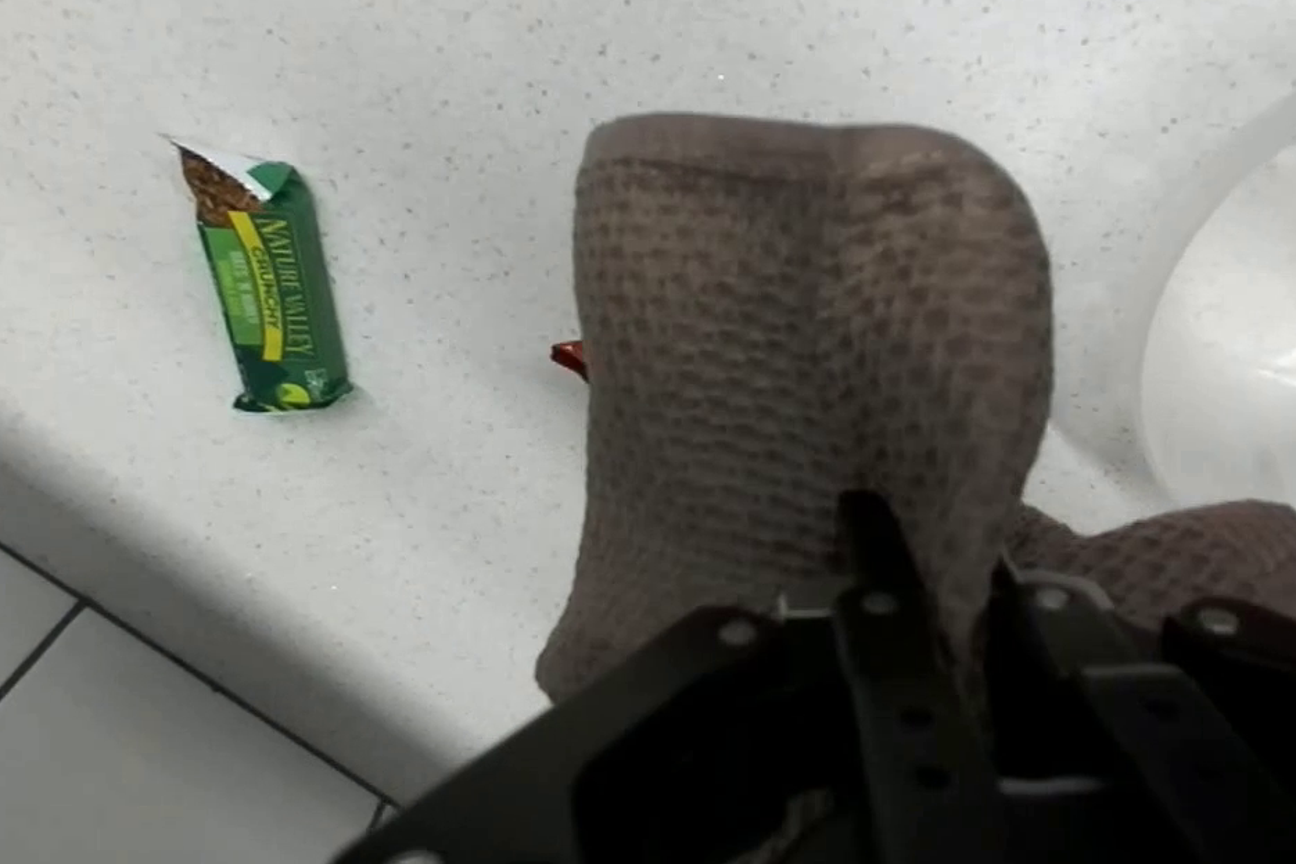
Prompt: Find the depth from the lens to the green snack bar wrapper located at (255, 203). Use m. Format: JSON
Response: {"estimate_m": 0.403}

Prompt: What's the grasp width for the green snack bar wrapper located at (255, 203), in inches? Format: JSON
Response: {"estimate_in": 1.7}

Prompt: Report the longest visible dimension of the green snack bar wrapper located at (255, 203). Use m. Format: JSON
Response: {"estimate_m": 0.111}

